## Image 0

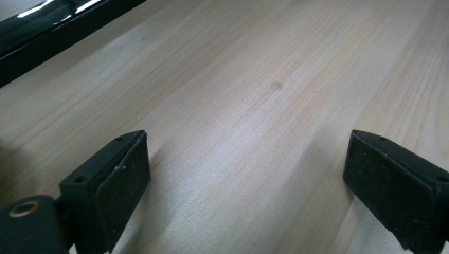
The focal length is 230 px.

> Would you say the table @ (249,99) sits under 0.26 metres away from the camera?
Yes
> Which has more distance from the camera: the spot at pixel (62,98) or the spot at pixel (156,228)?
The spot at pixel (62,98).
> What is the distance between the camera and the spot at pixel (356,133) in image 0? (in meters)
Roughly 0.082 metres from the viewpoint.
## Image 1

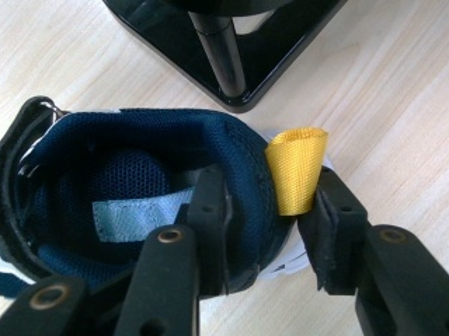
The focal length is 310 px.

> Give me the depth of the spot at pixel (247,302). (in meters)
0.173 metres or so.
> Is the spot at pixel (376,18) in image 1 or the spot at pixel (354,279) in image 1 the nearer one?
The spot at pixel (354,279) in image 1 is nearer the lens.
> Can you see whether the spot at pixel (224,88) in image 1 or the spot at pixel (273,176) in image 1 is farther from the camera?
The spot at pixel (224,88) in image 1 is further.
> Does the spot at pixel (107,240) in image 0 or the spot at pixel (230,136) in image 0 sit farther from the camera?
The spot at pixel (230,136) in image 0 is farther.
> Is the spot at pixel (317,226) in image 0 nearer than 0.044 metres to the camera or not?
No
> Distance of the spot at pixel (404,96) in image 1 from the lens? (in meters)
The depth is 0.177 metres.
